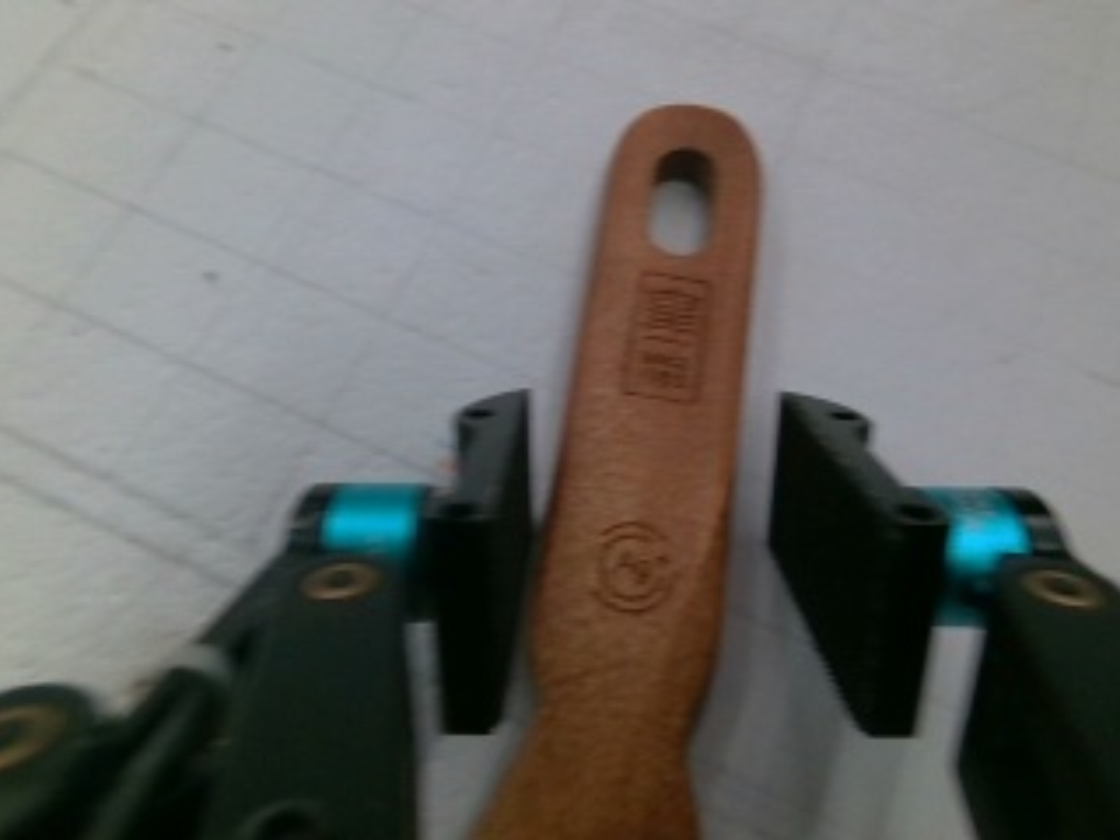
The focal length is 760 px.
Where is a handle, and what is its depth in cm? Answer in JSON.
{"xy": [638, 502], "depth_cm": 10.4}
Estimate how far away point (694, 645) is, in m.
0.100
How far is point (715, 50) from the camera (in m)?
0.142
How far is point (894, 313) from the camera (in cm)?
12.5
